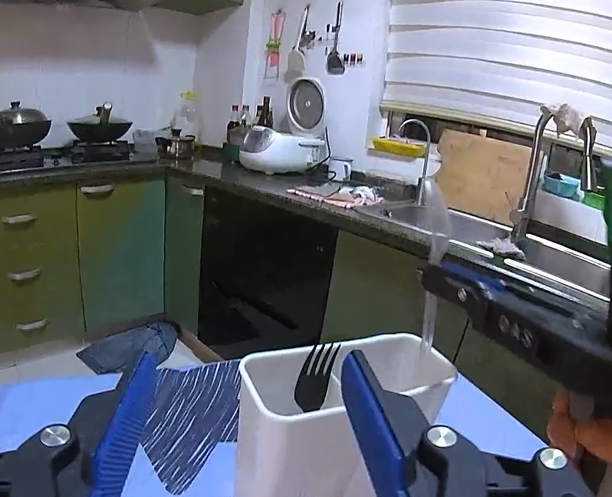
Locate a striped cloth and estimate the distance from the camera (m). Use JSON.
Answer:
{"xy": [193, 420], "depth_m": 0.377}

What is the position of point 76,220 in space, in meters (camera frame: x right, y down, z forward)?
(-0.862, -0.112, 1.327)

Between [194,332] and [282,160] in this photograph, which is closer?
[282,160]

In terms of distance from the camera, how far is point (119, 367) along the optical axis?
1456 millimetres

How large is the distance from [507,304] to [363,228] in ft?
2.71

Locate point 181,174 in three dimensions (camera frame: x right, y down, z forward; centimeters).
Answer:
(-48.6, -29.5, 150.2)

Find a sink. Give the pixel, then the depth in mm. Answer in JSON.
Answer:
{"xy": [573, 265], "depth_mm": 909}

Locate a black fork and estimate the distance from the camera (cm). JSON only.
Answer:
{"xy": [316, 378], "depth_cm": 27.0}

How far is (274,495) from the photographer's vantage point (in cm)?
22.0

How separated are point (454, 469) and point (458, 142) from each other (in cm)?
144.3

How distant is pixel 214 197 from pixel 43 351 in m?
0.99

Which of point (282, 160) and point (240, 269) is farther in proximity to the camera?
point (282, 160)

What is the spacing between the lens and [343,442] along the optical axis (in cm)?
22.2

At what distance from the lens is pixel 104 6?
1548 millimetres

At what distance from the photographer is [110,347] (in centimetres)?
155.3

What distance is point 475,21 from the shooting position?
1.25 metres

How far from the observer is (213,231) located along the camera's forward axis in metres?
1.42

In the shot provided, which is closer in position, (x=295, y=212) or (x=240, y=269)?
(x=295, y=212)

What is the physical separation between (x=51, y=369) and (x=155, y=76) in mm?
1578

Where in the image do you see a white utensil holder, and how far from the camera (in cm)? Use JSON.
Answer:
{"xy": [316, 459], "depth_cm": 21.8}

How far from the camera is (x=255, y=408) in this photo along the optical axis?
0.21 m
